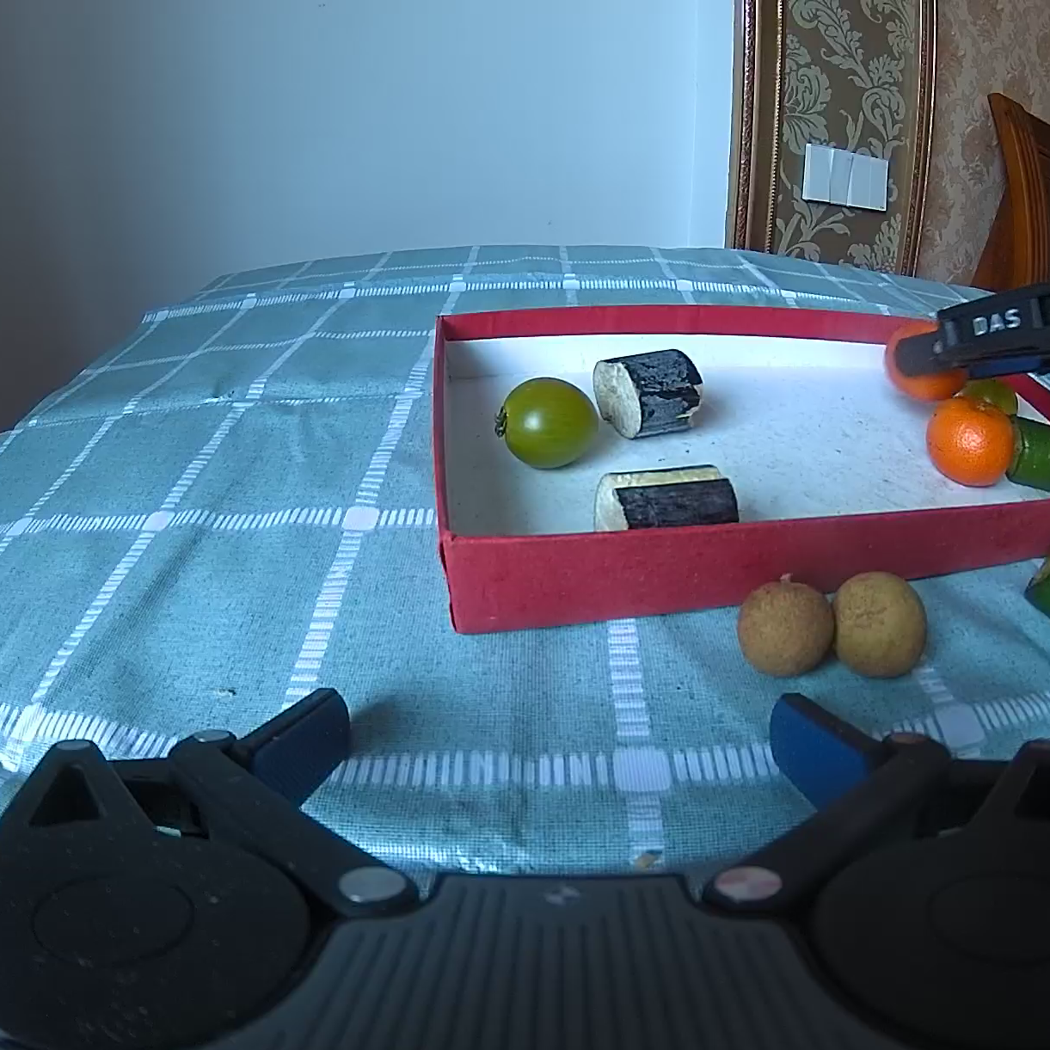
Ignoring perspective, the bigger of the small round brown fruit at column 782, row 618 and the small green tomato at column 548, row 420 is the small green tomato.
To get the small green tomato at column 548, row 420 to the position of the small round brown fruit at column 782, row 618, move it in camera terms 60 millimeters to the right, 61 millimeters down and 68 millimeters back.
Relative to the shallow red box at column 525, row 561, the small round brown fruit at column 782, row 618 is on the right in the image.
